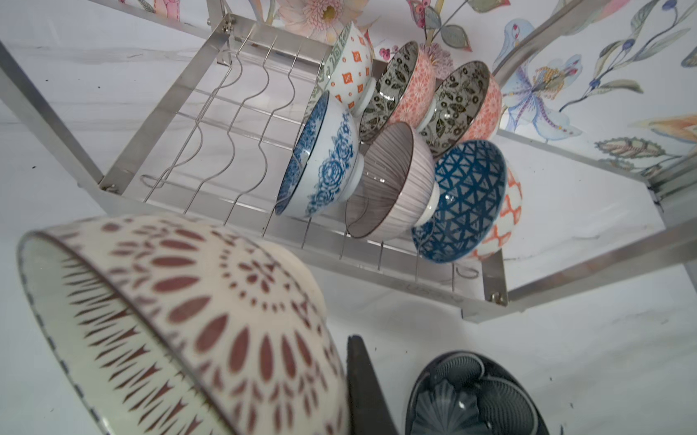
Q: Say the depth of the dark ribbed bowl at pixel 476,405. Measure in inches. No need to be exact. Just the number.
A: 10
Q: how far apart the dark ribbed bowl at pixel 476,405 and pixel 518,187
Measure in inches. No need to be exact. Just the number.
A: 7
Q: Which has the larger depth value, pixel 512,156 or pixel 5,144?
A: pixel 512,156
Q: Is it pixel 645,345 or pixel 612,123 that's closer to the camera?
A: pixel 645,345
Q: What depth would a depth sensor at the camera report for pixel 518,187 in inches? No need to be exact. Just the number.
A: 9
Q: How long would a straight line from pixel 645,345 to pixel 512,156 be in inches? No need to be exact. Just the number.
A: 10
Q: Taking pixel 401,417 as the closer one, how much farther is pixel 14,31 in inches? No need to be exact. Just the number.
A: 3
